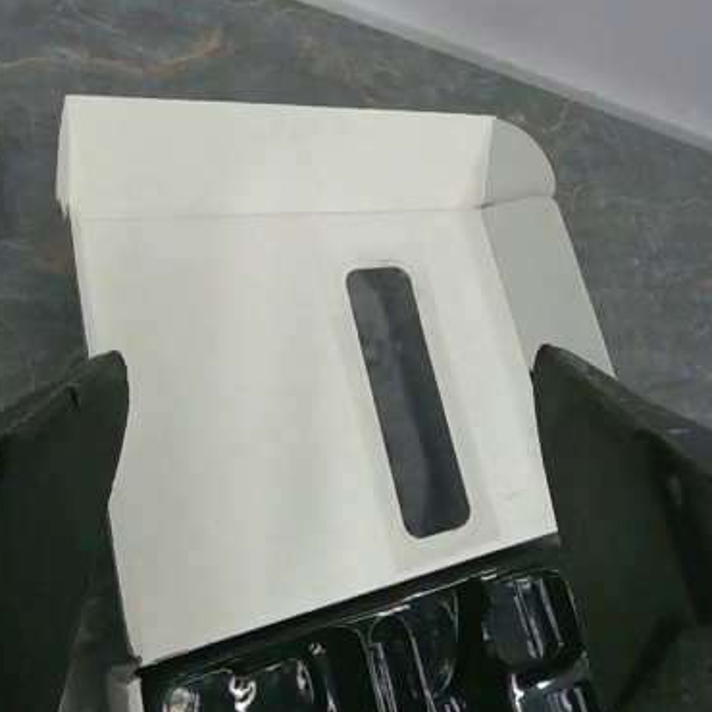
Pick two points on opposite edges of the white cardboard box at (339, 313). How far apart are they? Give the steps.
Actual span ~ 25.7 cm
Edge pixels: (307, 108), (382, 587)
Apparent span = sqrt((382 - 307)**2 + (587 - 108)**2) = 485 px
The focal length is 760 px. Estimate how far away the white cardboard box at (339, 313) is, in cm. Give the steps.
Depth = focal length * actual span / apparent span = 760 * 25.7 / 485 = 40.3 cm
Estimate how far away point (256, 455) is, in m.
0.37
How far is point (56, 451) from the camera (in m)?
0.11
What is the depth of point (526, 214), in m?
0.47
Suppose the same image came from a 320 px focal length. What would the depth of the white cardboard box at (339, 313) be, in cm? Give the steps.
Depth = focal length * actual span / apparent span = 320 * 25.7 / 485 = 17.0 cm
